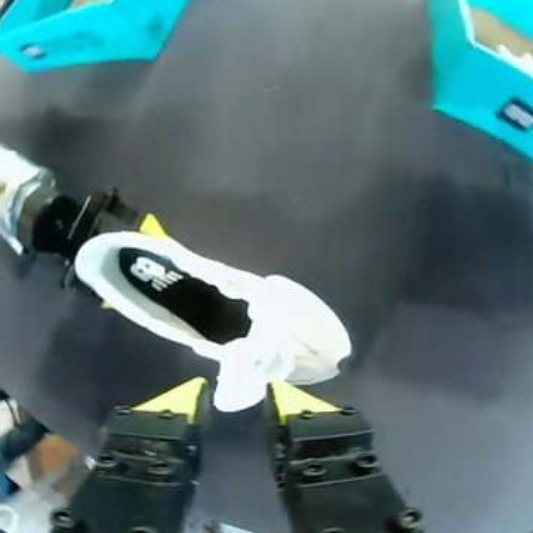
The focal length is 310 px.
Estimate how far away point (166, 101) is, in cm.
38.9
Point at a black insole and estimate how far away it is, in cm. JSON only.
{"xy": [221, 320], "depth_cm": 33.3}
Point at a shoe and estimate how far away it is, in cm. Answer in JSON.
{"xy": [267, 330], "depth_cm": 25.0}
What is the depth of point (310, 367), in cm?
27.5
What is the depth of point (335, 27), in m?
0.341
